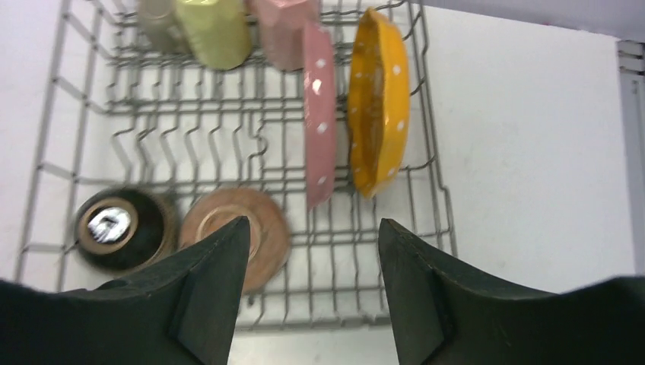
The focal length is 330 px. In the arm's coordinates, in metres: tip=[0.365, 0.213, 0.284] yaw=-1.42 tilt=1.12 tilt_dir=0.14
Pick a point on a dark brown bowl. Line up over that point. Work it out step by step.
Dark brown bowl: at (122, 228)
Spot straight below the gripper: (311, 250)
Offset right in the image ≈ -0.197 m
Offset up in the image ≈ 0.017 m
Image right, in the arm's axes = (cos(yaw), sin(yaw)) = (cos(-1.42), sin(-1.42)) = (0.150, -0.989)
Image up, in the arm's axes = (-sin(yaw), cos(yaw)) = (0.989, 0.150)
Move = offset right * image right + offset up * image up = -0.197 * (0.150, -0.989) + 0.017 * (0.989, 0.150) = (-0.013, 0.197) m
New position = tip + move = (0.365, 0.213) + (-0.013, 0.197) = (0.352, 0.410) m
Length of the move = sqrt((-0.013)^2 + 0.197^2) = 0.197 m
Already lined up (within 0.02 m)? 0.197 >= 0.02, so no
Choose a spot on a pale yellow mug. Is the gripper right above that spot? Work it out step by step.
Pale yellow mug: at (213, 30)
Spot straight below the gripper: (311, 250)
Offset right in the image ≈ -0.120 m
Offset up in the image ≈ 0.251 m
Image right, in the arm's axes = (cos(yaw), sin(yaw)) = (cos(-1.42), sin(-1.42)) = (0.150, -0.989)
Image up, in the arm's axes = (-sin(yaw), cos(yaw)) = (0.989, 0.150)
Move = offset right * image right + offset up * image up = -0.120 * (0.150, -0.989) + 0.251 * (0.989, 0.150) = (0.230, 0.156) m
New position = tip + move = (0.365, 0.213) + (0.230, 0.156) = (0.595, 0.369) m
Length of the move = sqrt(0.230^2 + 0.156^2) = 0.278 m
Lined up (within 0.02 m)? 0.278 >= 0.02, so no
